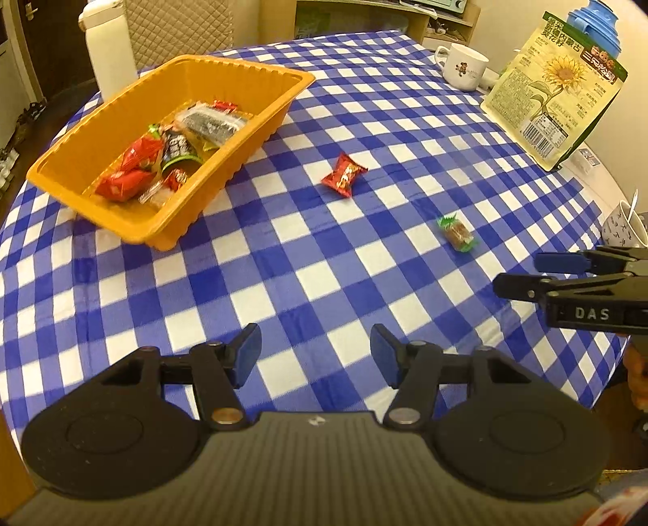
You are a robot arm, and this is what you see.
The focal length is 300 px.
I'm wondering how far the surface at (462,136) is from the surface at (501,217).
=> approx 5.9 inches
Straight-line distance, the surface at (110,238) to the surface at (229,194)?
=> My estimate is 4.9 inches.
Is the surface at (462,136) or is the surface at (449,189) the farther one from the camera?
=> That would be the surface at (462,136).
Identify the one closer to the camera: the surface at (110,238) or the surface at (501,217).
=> Closer: the surface at (110,238)
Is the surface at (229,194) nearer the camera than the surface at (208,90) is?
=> Yes
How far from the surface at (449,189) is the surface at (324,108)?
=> Around 7.7 inches.
